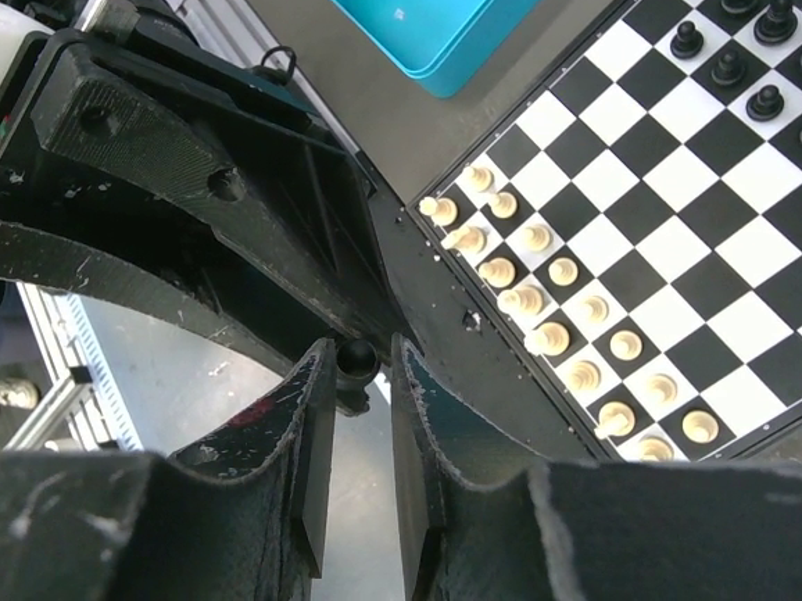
Relative to the end effector, the black pawn at pixel column 768, row 104 falls on the right.
In camera coordinates, the black pawn at pixel column 768, row 104 has a depth of 35 cm.
Relative to the end effector, the board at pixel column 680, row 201 falls on the right.
